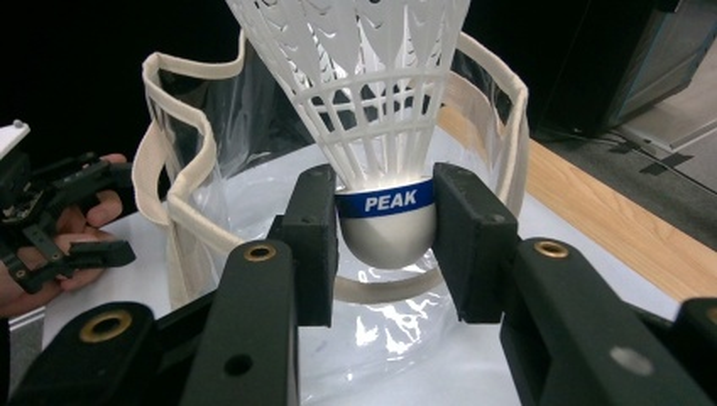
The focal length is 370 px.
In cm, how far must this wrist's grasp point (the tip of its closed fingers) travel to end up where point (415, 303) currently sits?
23.8

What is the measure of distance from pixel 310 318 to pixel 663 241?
0.438m

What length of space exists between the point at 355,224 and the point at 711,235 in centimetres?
158.6

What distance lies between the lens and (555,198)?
432 millimetres

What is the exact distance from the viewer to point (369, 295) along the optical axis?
10.1 cm

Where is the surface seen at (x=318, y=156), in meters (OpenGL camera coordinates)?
(-0.052, 0.061, -0.488)

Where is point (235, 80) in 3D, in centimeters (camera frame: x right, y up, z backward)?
(-9.8, 9.9, -29.6)

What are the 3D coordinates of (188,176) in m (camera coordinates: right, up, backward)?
(-0.072, 0.011, -0.156)

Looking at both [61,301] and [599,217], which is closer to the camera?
[61,301]

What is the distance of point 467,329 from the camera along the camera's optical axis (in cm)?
31.0

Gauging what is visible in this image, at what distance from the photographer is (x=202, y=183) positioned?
0.169 m

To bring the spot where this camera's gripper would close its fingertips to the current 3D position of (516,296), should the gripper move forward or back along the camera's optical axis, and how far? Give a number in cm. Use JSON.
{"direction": "back", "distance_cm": 3.8}

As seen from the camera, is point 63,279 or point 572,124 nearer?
point 63,279

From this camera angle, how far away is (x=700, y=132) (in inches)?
60.54

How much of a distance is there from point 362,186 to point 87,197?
0.358 m

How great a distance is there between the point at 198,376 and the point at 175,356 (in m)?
0.022

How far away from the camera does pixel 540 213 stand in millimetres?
389

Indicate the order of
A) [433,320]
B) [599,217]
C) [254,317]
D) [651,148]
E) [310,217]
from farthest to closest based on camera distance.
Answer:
[651,148], [599,217], [433,320], [310,217], [254,317]

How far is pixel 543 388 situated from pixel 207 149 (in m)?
0.163

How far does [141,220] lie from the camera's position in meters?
0.431

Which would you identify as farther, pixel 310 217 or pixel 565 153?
pixel 565 153

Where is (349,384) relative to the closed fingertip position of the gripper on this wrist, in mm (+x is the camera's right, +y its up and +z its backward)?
(-16, -136, -175)

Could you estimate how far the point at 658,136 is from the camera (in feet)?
5.085

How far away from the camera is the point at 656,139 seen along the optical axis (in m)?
1.534

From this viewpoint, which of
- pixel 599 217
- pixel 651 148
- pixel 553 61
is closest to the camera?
pixel 599 217

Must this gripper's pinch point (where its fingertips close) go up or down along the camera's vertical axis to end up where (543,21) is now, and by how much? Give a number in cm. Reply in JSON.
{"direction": "up", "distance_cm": 61.5}

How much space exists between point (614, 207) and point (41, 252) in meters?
0.549
